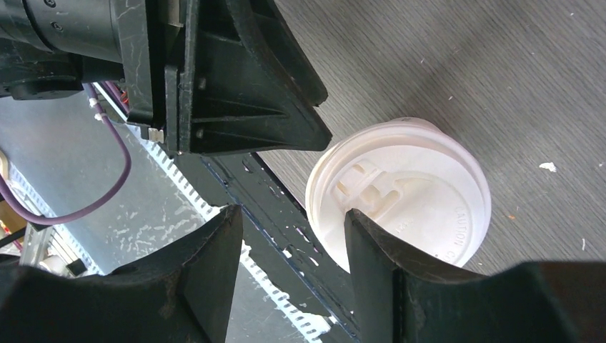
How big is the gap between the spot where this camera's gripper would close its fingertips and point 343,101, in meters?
0.149

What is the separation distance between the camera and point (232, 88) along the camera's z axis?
142mm

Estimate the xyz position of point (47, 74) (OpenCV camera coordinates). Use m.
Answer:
(-0.211, -0.085, 0.257)

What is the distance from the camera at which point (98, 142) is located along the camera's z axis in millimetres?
449

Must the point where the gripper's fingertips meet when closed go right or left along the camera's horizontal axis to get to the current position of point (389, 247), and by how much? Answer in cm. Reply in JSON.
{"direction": "right", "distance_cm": 3.0}

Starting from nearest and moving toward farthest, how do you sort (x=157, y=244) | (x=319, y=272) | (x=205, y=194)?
(x=319, y=272) < (x=205, y=194) < (x=157, y=244)

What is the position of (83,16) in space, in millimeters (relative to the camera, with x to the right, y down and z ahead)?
(-79, -58, 112)

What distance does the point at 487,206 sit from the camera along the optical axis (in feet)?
0.455

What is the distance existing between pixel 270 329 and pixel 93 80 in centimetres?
37.1

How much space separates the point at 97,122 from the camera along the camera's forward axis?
1.422 ft

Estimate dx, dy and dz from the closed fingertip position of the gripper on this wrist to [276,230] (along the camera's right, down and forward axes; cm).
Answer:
(-2.3, 4.5, 20.6)

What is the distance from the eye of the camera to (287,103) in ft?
0.498

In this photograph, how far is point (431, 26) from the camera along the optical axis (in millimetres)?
218

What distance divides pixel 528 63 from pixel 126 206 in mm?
514

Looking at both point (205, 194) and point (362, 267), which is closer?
point (362, 267)

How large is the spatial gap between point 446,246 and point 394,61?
153mm

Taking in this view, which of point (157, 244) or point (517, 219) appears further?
point (157, 244)

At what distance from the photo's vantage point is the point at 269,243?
36.4 centimetres

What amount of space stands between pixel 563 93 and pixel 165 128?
0.797 ft

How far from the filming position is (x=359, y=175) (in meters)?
0.150

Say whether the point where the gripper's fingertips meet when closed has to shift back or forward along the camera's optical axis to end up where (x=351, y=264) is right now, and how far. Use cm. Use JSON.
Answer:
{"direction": "back", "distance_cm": 2.2}

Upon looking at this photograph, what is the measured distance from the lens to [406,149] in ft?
0.447

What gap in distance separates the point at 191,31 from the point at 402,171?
0.103 metres

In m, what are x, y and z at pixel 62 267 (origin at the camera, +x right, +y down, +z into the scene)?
(-0.510, 0.198, 0.659)

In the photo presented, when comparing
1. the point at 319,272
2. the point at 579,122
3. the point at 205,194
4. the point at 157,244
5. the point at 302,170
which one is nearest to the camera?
the point at 579,122

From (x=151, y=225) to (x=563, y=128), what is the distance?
484 mm
